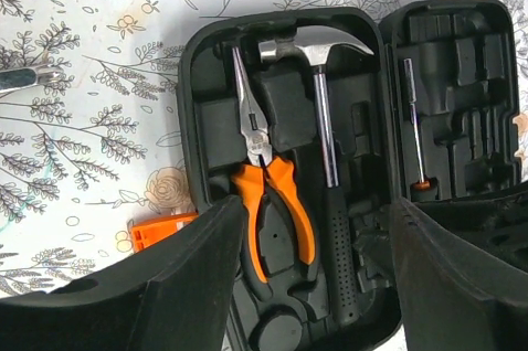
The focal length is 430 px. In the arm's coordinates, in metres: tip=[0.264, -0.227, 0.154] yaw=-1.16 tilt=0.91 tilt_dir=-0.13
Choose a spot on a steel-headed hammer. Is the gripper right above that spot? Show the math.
Steel-headed hammer: pixel (325, 119)
Going straight down, the gripper lands at: (207, 163)
Error right in the picture ≈ 0.080 m
Error up in the picture ≈ 0.023 m
Picture right, in the arm's axes = (cos(yaw), sin(yaw)) = (cos(-1.16), sin(-1.16)) = (0.399, -0.917)
Picture up, in the arm's axes = (-sin(yaw), cos(yaw)) = (0.917, 0.399)
Move = error right · picture right + error up · picture up = 0.080 · (0.399, -0.917) + 0.023 · (0.917, 0.399) = (0.053, -0.064) m
New position = tip + move = (0.264, -0.227) + (0.053, -0.064) = (0.317, -0.291) m
Length of the move = √(0.053² + (-0.064)²) = 0.083 m
Lined up (within 0.02 m)? 0.083 ≥ 0.02, so no
